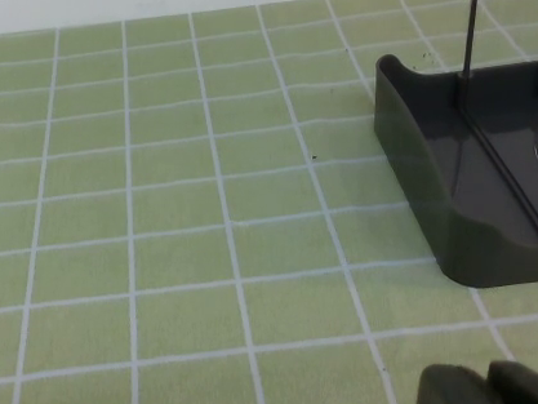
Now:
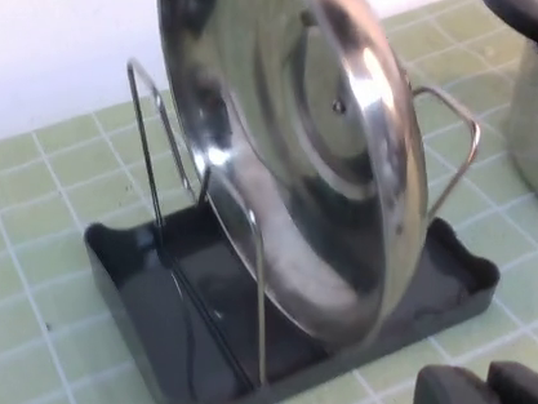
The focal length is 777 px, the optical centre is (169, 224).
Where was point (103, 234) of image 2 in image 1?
[397, 68]
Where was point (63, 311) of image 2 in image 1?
[333, 148]
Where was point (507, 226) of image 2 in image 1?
out of view
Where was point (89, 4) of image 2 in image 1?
out of view
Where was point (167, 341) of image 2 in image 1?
[453, 192]
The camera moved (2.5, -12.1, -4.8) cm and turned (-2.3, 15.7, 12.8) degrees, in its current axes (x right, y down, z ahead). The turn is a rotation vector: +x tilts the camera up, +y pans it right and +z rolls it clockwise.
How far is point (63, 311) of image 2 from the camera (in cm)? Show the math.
Same point in image 1: (333, 148)
Lens distortion: small
With the camera's turn undone = (333, 148) rotated by (2.3, -15.7, -12.8) degrees = (96, 107)
Disparity in y = 107 − 311 = -204 px
Pixels from centre = 107 − 224 = -117 px
Depth = (focal length × move down − pixels from centre × move ahead) ÷ disparity = (777 × (-12.1) − (-117) × (-4.8)) ÷ (-204) = (-9401.7 − 561.6) ÷ (-204) = -9963.3 ÷ (-204) = 48.8 cm
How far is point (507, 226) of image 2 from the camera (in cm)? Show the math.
Same point in image 1: out of view, so can't triangulate
Depth by eye ≈ 50.6 cm
